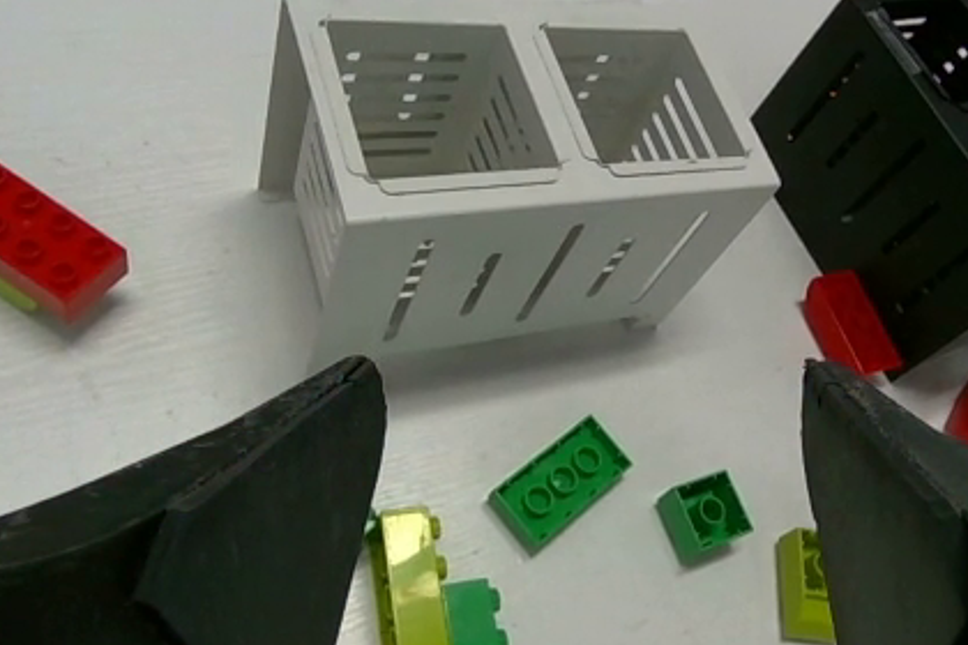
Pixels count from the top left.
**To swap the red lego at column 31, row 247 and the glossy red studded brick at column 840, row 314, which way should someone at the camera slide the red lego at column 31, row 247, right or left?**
right

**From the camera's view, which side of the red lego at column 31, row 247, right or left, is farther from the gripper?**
left

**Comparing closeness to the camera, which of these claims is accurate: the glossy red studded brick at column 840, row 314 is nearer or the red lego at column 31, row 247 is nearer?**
the red lego is nearer

